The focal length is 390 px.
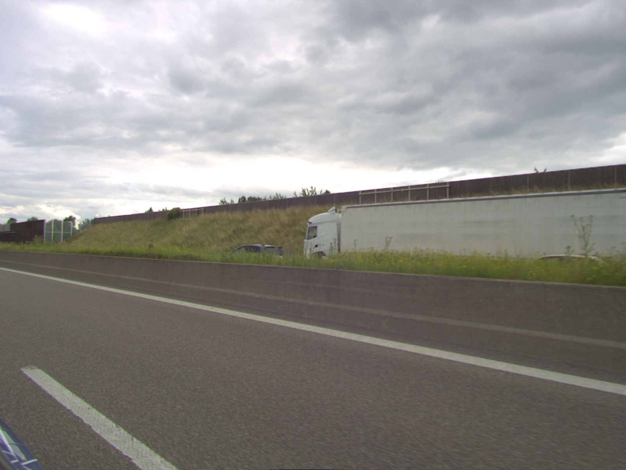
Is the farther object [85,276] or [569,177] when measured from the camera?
[569,177]

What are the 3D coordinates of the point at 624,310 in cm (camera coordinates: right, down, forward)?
(350, 83, 445)

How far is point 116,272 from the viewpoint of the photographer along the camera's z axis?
13.1 m

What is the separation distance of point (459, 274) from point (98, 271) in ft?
42.3

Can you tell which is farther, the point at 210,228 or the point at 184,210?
the point at 184,210

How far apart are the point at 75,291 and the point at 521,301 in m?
11.6

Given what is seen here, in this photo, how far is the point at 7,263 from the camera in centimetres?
2311

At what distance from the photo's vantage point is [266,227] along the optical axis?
49.2 meters

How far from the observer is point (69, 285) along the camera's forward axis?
42.9ft

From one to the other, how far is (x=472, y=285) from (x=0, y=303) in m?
10.4

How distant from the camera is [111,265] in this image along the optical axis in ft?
44.2

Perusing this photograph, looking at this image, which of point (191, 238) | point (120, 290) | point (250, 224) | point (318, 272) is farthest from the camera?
point (191, 238)

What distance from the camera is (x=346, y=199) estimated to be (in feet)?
153

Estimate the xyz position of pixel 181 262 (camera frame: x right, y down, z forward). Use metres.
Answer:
(-3.57, 0.73, 10.55)

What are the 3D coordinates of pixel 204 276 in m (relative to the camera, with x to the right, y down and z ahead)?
(-2.72, 1.00, 9.75)

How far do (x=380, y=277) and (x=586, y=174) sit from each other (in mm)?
32657

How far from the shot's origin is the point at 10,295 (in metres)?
10.7

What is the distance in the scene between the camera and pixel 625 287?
14.6 ft

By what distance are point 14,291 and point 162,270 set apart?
4657mm

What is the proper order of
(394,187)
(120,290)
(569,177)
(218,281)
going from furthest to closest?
(394,187), (569,177), (120,290), (218,281)

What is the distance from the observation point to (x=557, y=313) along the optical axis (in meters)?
4.79

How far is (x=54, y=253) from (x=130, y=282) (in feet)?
29.3

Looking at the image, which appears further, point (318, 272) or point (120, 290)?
point (120, 290)
